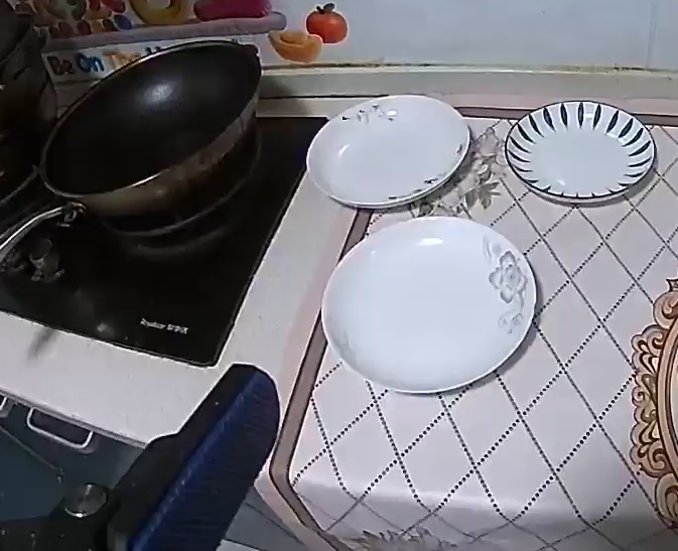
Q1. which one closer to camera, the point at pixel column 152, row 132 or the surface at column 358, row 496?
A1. Should be the surface at column 358, row 496.

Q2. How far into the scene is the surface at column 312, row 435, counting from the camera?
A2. 22.5 in from the camera.

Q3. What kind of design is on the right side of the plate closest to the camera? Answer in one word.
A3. Floral

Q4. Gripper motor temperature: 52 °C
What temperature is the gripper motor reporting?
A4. The gripper motor is reporting 52 °C.

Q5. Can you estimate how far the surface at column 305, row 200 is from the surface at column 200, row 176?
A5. Just about 6.0 in.

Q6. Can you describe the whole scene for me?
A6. This is a kitchen counter seen from above, with a dark pan resting on a black cooktop at the left. Three empty, mostly white plates sit to its right, on or beside a pale patterned covering. Part of a black and blue gripper reaches in from the bottom left.

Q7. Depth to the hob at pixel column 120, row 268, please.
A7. Close to 30.6 in.

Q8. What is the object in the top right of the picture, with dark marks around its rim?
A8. It is a white plate.

